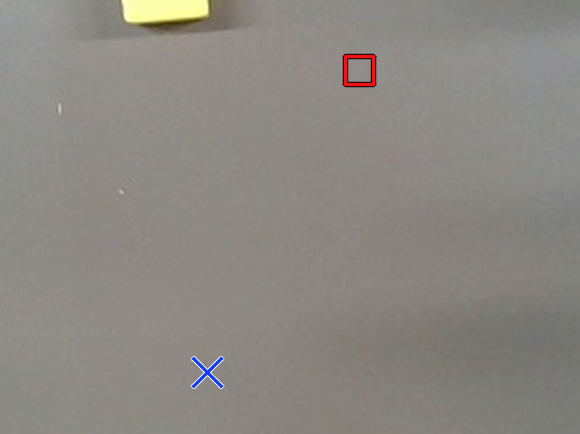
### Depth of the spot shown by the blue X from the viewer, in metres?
0.58 metres

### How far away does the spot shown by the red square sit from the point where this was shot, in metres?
0.55 metres

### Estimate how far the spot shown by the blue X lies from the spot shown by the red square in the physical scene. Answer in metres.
0.23 metres

